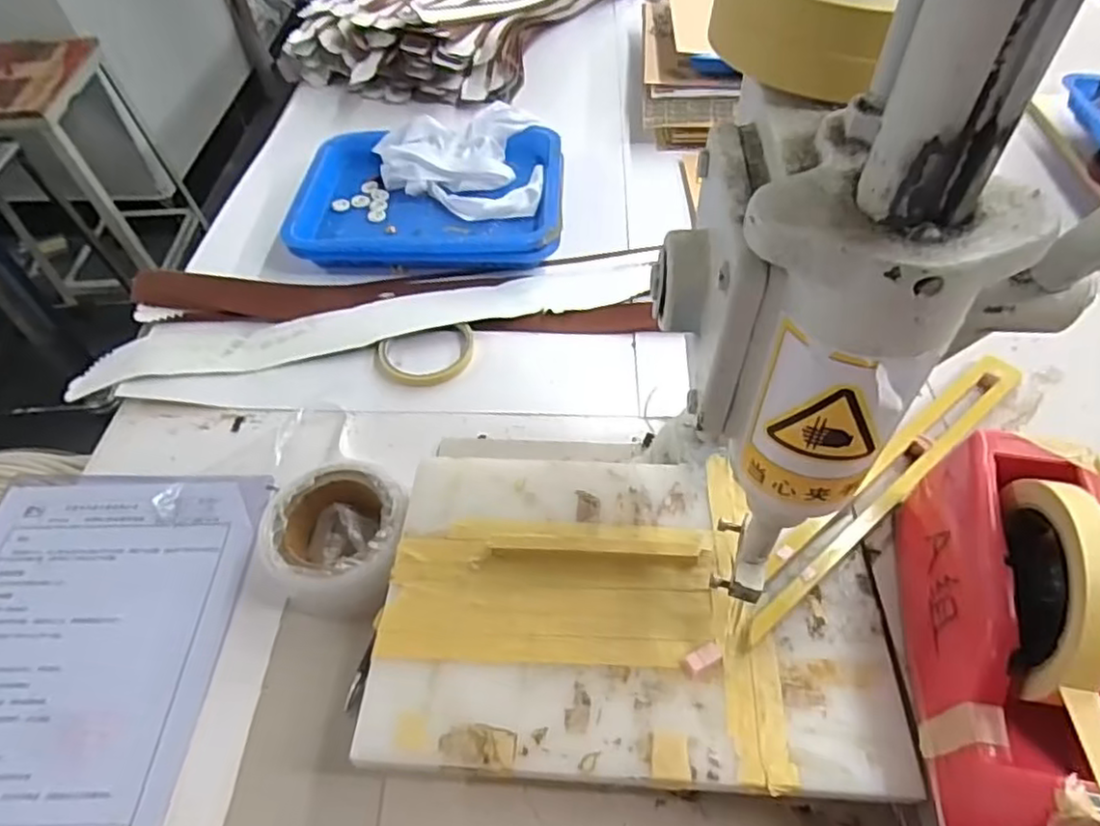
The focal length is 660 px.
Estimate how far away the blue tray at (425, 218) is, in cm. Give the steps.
Edge pixels: (283, 220), (561, 211)
Real span ≈ 30.9 cm
Apparent span = sqrt((561 - 283)^2 + (220 - 211)^2) = 278 px
Distance = focal length * real span / apparent span = 660 * 30.9 / 278 = 73.4 cm
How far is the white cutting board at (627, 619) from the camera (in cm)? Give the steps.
Edge pixels: (354, 733), (922, 777)
Real span ≈ 35.0 cm
Apparent span = sqrt((922 - 354)^2 + (777 - 733)^2) = 570 px
Distance = focal length * real span / apparent span = 660 * 35.0 / 570 = 40.5 cm
